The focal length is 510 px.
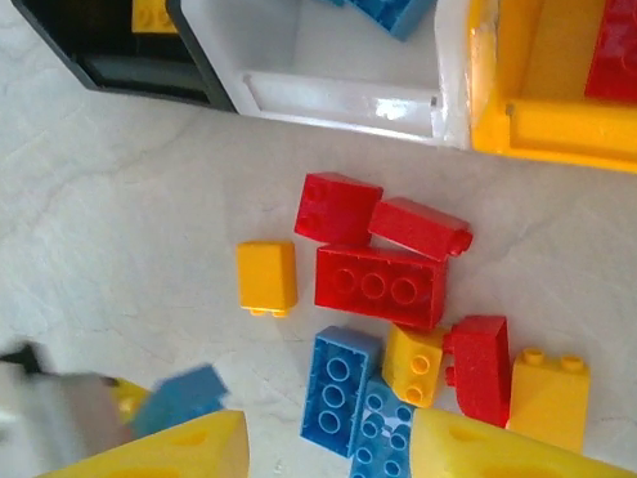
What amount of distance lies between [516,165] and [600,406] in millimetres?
117

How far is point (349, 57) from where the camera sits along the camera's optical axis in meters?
0.26

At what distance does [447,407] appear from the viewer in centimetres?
26.4

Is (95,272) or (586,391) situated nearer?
(586,391)

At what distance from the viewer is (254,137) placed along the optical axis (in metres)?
0.30

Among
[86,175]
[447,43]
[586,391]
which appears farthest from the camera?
[86,175]

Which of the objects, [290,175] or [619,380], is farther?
[290,175]

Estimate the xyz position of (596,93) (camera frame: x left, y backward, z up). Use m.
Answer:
(-0.107, -0.194, 0.056)

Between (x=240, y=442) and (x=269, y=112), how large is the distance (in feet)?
0.63

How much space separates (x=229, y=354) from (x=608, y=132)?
0.25 metres

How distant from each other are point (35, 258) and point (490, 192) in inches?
14.45

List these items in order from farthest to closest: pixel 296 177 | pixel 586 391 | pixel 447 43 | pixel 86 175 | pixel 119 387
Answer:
pixel 86 175
pixel 296 177
pixel 119 387
pixel 586 391
pixel 447 43

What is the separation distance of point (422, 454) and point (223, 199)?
253mm

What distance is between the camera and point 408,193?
0.847ft

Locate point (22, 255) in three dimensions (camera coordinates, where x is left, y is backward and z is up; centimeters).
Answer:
(25.1, -42.7, -1.4)

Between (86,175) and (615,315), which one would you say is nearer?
(615,315)

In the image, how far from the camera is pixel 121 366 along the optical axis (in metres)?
0.39

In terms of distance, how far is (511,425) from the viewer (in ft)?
0.76

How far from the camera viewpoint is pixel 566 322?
0.757 feet

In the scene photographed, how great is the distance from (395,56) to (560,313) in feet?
0.48

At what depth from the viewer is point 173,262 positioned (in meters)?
0.34

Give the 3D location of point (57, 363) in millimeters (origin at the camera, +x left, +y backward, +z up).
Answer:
(221, -425, -106)

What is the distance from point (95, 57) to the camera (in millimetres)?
293
